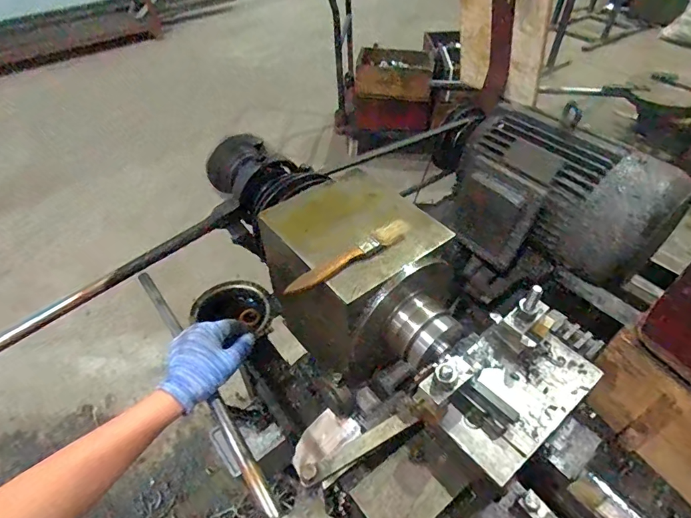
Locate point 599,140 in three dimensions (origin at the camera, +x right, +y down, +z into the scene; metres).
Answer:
(0.362, -0.169, 0.610)

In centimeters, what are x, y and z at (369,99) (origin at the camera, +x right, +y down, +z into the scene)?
(13.2, -88.1, 236.2)

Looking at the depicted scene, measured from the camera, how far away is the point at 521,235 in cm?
60.6

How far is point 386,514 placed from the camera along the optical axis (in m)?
0.404

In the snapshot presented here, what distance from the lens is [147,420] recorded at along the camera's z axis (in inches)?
17.51

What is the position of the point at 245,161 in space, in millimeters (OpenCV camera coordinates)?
(-149, -144, 635)

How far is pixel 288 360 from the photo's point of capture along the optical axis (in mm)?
707

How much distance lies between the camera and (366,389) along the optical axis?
0.532 m

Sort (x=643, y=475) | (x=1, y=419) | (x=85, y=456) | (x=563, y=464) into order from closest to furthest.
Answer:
(x=85, y=456), (x=563, y=464), (x=643, y=475), (x=1, y=419)

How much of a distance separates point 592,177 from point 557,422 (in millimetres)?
347

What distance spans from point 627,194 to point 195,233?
587mm

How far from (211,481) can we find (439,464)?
40.57 inches

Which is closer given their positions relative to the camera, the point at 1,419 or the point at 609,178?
the point at 609,178

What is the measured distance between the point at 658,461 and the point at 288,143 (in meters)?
2.513

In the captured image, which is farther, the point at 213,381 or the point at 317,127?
the point at 317,127

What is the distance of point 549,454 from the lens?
449 mm

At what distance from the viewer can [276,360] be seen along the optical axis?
2.325ft

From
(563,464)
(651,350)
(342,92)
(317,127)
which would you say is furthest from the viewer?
(317,127)

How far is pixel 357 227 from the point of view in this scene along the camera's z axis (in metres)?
0.546

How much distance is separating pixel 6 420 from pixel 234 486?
77.7 cm

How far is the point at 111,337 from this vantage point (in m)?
1.494

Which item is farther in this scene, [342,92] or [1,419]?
[342,92]

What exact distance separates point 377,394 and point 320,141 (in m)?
2.496
